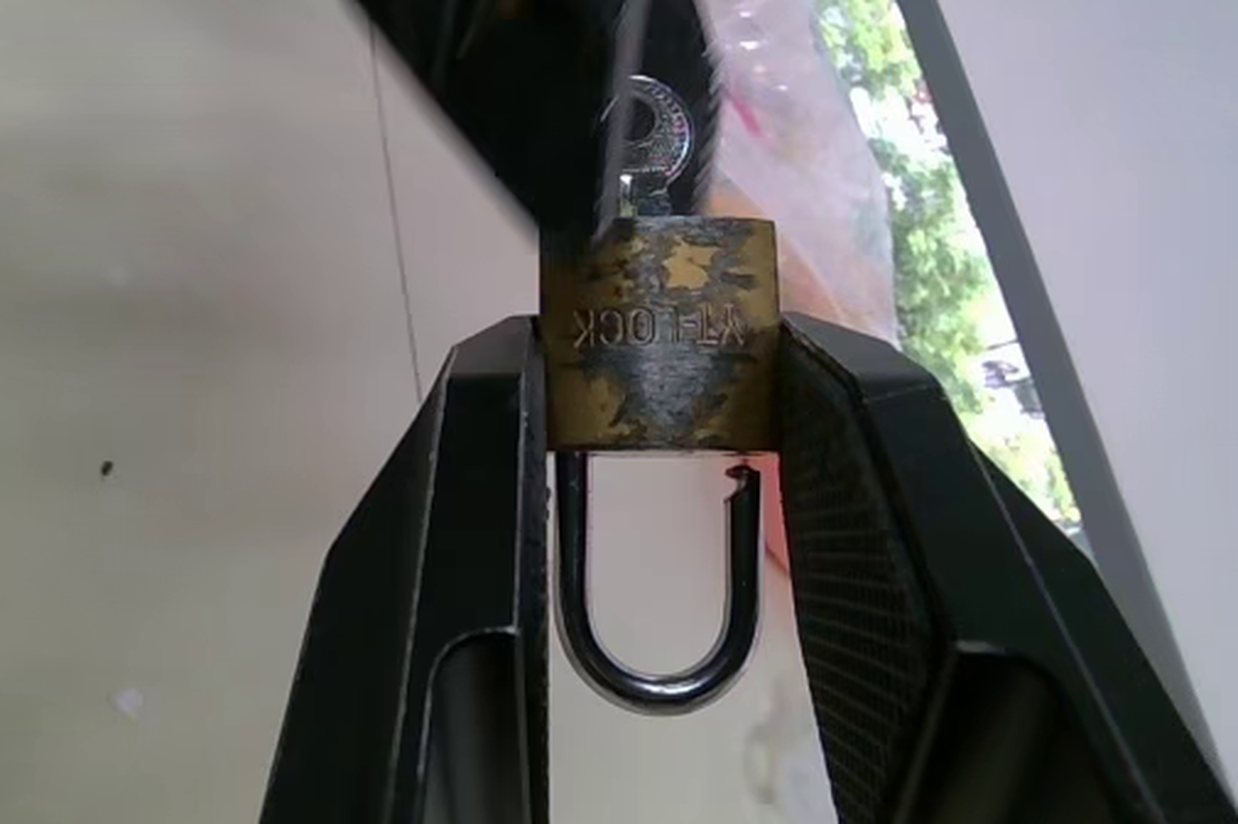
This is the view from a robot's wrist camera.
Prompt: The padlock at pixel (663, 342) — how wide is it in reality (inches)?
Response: ~0.9 inches

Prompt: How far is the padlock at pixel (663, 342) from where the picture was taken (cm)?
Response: ~9.5 centimeters

